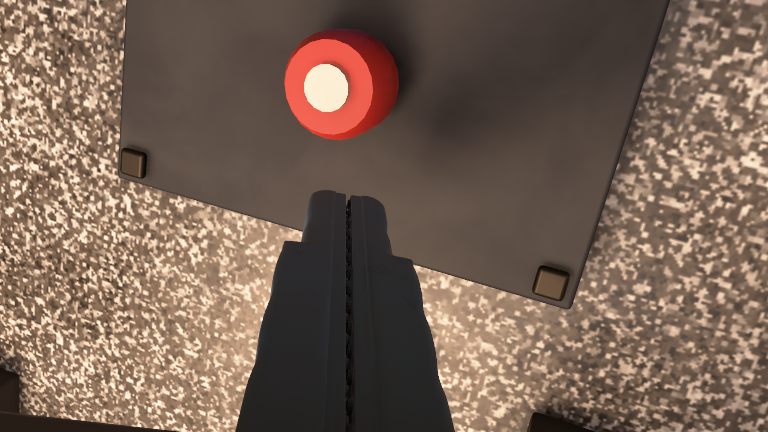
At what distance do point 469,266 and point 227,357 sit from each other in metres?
0.145

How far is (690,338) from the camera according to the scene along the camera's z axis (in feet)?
0.838

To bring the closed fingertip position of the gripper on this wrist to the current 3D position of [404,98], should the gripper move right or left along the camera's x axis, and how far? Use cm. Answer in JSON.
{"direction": "right", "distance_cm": 2.1}

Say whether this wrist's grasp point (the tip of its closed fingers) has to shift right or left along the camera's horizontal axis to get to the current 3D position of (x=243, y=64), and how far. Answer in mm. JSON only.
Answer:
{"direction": "left", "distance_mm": 41}

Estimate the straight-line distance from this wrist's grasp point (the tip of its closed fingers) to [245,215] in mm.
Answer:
104

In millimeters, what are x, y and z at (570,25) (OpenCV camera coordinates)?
(62, -63, 214)

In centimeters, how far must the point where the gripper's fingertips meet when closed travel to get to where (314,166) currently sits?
5.4

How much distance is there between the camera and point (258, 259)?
0.994ft

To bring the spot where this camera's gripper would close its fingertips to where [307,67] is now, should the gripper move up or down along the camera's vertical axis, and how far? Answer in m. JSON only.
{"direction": "up", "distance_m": 0.054}

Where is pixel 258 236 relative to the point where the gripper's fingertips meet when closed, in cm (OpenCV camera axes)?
(-4.5, 0.6, 9.1)

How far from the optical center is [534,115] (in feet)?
0.739

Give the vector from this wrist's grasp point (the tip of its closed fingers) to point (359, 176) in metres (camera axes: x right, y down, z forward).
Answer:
(0.004, -0.019, 0.043)

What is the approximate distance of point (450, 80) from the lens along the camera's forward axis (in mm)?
230

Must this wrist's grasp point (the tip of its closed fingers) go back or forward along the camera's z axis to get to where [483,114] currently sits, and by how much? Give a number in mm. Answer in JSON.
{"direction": "forward", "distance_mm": 22}

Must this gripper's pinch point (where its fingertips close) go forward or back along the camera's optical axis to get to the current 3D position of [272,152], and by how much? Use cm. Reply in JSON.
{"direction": "forward", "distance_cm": 5.1}

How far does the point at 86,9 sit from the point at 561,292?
0.789 feet

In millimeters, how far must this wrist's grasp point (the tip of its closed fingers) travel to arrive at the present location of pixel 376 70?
54

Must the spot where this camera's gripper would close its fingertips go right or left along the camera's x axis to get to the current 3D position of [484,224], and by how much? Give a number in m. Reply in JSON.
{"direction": "right", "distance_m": 0.051}

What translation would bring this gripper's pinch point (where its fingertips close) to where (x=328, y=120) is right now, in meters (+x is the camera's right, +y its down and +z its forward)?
(-0.006, -0.037, 0.014)

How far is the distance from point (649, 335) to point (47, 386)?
12.65 inches
